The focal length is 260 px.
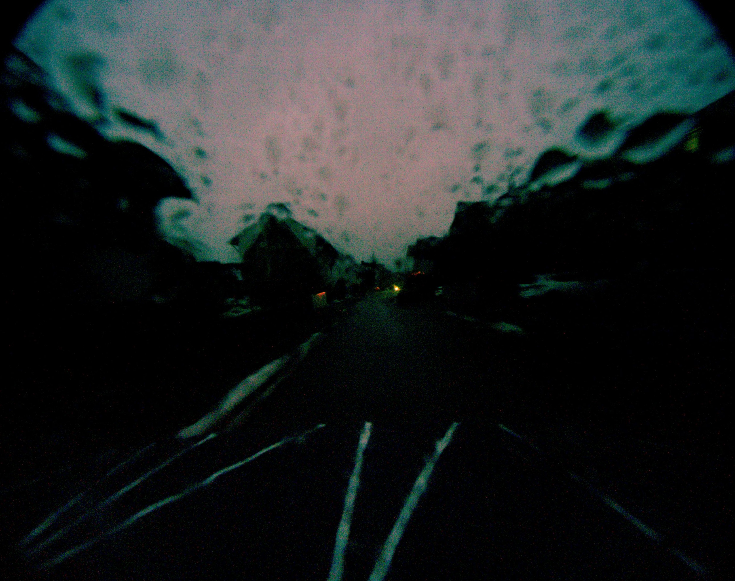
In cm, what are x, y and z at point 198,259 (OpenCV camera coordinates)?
(-667, -131, 1010)

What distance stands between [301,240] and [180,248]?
19680 mm

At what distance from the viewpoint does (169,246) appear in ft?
29.8

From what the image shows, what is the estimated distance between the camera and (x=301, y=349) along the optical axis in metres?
7.06

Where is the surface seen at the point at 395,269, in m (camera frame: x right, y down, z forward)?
(4.78, -4.22, 45.80)

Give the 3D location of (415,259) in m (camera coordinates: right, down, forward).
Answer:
(11.14, -8.09, 61.38)

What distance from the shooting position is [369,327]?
38.2ft

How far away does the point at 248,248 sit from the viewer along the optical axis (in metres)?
28.5

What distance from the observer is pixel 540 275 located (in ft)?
52.1

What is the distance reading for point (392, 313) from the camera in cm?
1753

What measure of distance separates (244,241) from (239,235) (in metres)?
0.79

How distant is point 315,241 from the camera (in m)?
28.6

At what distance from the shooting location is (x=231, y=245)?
2861cm

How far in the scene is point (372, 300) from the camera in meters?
38.0

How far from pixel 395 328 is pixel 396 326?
0.36 metres
